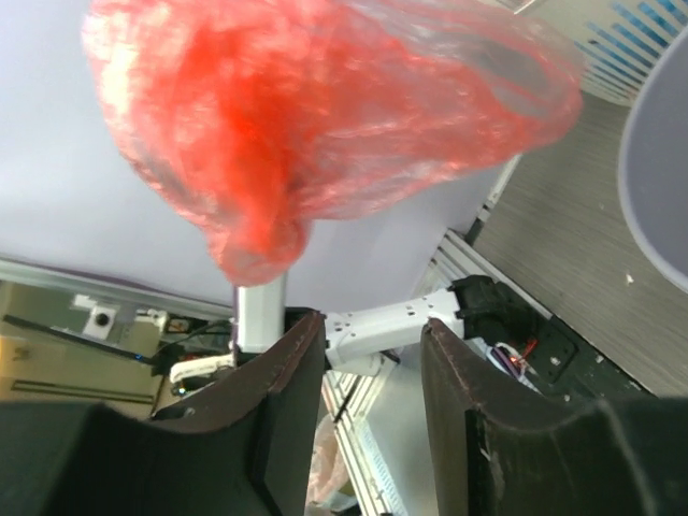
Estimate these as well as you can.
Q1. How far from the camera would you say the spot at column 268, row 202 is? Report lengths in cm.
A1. Maybe 26.1 centimetres.

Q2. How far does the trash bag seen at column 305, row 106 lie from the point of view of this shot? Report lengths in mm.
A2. The depth is 229 millimetres.

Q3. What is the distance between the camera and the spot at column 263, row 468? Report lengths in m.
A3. I'd say 0.073 metres.

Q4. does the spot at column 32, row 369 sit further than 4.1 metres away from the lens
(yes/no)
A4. Yes.

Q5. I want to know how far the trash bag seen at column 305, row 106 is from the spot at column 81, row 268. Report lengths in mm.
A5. Roughly 702 millimetres in a straight line.

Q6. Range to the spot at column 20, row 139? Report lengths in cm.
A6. 69.2 centimetres, roughly.

